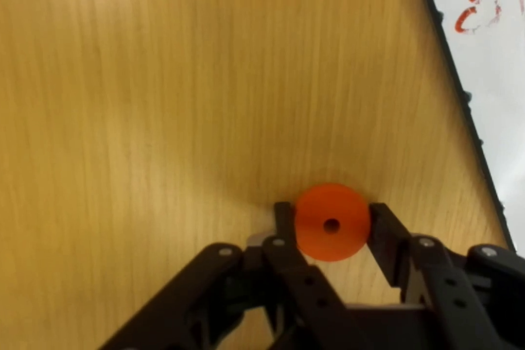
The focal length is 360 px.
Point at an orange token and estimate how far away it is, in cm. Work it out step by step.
Position in the image: (331, 201)
Opposite edges: (332, 183), (332, 261)
Size in the image = 261 - 183 = 78 px
Real size ≈ 3.6 cm
Distance = focal length * real size / size in the image = 360 * 3.6 / 78 = 16.6 cm
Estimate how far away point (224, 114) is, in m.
0.15
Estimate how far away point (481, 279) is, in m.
0.12
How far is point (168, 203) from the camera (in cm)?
16.6
